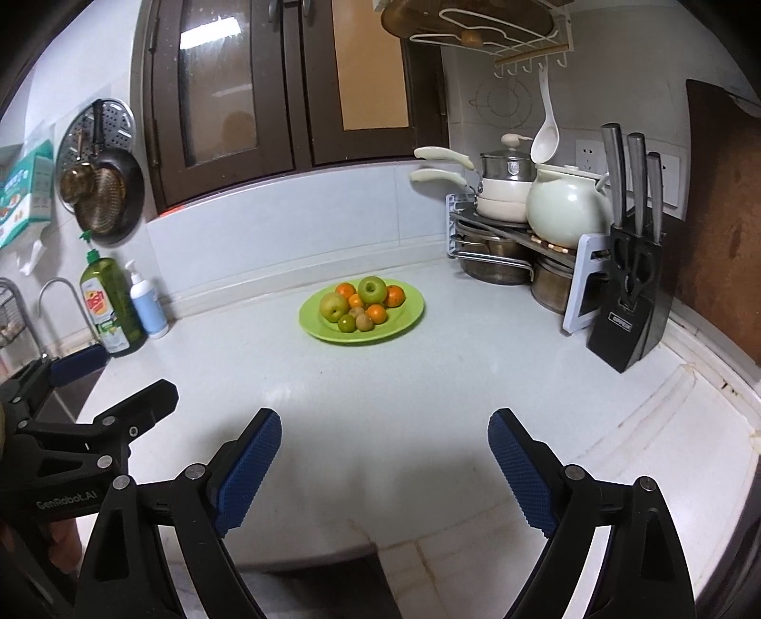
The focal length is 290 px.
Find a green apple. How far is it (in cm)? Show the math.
Location: (372, 289)
Edges: (357, 292), (386, 289)
Span in pixels = √((386 − 357)² + (292 − 289)²) = 29 px
Real span ≈ 4.9 cm
Depth = focal length × real span ÷ span in pixels = 290 × 4.9 ÷ 29 = 49.0 cm
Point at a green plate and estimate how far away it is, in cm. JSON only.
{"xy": [409, 314], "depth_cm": 48.0}
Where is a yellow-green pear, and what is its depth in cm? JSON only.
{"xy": [333, 307], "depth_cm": 47.8}
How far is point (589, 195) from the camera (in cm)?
32.3
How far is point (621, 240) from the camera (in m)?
0.271
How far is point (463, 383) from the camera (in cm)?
35.9
